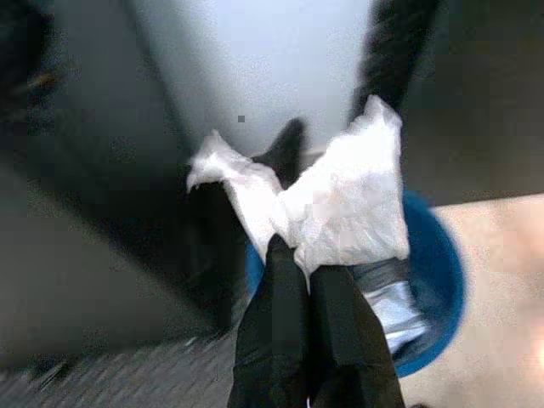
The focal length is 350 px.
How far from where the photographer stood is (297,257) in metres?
0.081

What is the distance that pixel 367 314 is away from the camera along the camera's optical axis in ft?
0.234

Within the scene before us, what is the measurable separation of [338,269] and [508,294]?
89.5cm

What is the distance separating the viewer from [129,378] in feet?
2.292

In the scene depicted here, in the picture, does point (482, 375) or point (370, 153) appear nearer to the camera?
point (370, 153)

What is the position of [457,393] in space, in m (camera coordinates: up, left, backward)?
(-0.377, -0.362, -0.683)

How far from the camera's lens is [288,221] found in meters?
0.094

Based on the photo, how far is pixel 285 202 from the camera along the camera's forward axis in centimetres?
9.9

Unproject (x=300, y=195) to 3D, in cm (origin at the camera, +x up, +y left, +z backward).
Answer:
(0.2, -0.7, -9.7)

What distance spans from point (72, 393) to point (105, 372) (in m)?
0.079

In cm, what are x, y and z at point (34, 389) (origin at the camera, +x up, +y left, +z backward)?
(-39.1, 50.7, -72.1)

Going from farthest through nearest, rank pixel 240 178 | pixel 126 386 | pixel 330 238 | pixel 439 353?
pixel 126 386
pixel 439 353
pixel 240 178
pixel 330 238

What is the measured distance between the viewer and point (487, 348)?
2.371 ft

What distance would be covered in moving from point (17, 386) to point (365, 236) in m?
0.934

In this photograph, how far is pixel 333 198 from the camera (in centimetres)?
9.4

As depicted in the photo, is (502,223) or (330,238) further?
(502,223)

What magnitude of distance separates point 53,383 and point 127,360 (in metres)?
0.166

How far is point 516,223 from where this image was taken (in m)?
0.865

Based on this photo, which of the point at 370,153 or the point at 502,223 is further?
the point at 502,223

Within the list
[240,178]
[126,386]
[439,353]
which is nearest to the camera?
[240,178]

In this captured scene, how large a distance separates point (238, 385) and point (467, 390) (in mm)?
809

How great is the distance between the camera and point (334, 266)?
0.266 ft
